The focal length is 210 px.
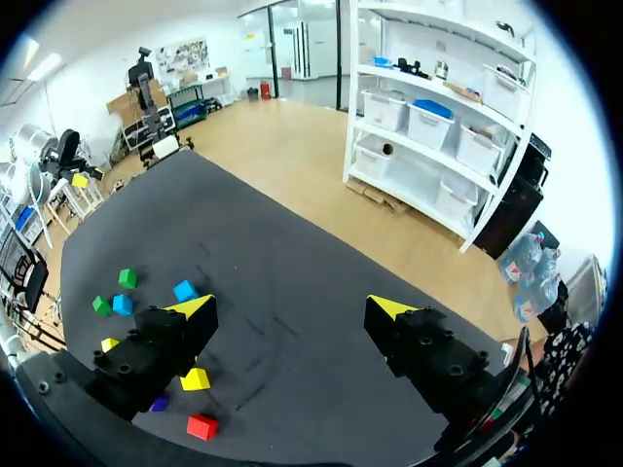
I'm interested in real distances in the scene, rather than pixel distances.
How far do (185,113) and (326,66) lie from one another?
241.8 cm

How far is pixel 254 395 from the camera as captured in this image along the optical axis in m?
0.205

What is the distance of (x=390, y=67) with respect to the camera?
2.854 ft

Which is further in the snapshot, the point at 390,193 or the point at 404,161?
the point at 404,161

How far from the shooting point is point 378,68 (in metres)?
0.891

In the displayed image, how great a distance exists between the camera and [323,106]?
3069 millimetres

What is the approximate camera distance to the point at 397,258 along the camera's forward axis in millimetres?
1149

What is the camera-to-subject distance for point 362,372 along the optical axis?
222 mm

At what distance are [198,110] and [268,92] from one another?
55.77 inches

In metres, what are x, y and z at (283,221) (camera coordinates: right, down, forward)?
(-0.029, -0.011, 0.417)

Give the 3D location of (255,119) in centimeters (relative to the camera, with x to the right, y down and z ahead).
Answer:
(-64.4, -162.4, 275.9)

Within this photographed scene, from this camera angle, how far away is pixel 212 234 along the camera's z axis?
1.317 ft

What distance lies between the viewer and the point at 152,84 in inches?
71.21

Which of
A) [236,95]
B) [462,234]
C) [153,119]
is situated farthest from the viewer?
[236,95]

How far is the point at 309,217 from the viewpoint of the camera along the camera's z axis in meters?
1.423

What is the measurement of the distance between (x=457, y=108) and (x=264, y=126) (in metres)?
2.291

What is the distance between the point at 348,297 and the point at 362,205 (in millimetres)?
1256

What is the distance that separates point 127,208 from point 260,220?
18.36 inches

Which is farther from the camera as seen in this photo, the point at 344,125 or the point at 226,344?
the point at 344,125

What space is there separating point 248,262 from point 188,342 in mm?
292

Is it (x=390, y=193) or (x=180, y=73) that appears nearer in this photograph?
(x=390, y=193)

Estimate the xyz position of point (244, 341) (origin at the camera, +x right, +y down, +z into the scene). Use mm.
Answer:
(-78, 168, 262)

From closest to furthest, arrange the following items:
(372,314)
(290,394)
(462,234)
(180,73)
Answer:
(372,314) → (290,394) → (462,234) → (180,73)
